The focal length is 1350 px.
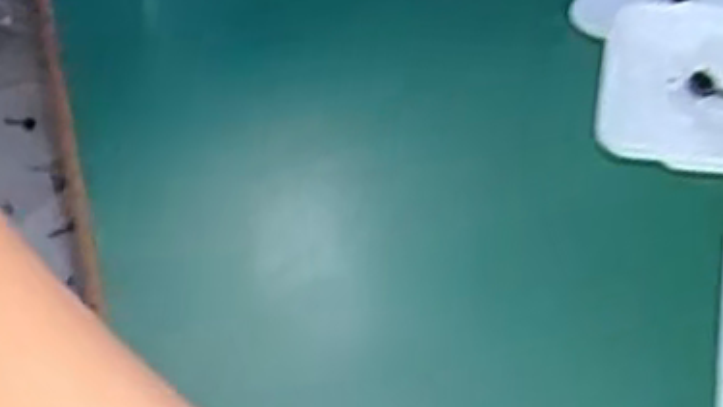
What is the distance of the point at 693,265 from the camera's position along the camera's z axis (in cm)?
29.2

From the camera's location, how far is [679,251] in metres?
0.295

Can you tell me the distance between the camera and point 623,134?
1.029ft

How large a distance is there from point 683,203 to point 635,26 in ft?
0.171

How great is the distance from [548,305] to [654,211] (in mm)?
32

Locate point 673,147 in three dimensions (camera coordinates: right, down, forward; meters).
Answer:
(0.072, -0.013, 0.310)

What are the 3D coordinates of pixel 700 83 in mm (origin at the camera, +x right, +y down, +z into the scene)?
(80, -28, 317)

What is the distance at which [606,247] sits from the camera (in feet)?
0.993

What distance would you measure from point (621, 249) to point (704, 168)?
0.028 meters

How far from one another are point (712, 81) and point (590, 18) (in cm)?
3.7

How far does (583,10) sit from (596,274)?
76 millimetres

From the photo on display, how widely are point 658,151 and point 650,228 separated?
21 mm

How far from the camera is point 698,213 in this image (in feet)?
0.984

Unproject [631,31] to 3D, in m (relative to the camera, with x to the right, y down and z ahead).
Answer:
(0.066, -0.042, 0.330)

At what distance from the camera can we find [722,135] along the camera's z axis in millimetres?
310

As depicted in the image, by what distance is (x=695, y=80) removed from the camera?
1.042ft

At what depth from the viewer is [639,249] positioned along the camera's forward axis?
297mm

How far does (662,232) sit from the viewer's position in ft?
0.978
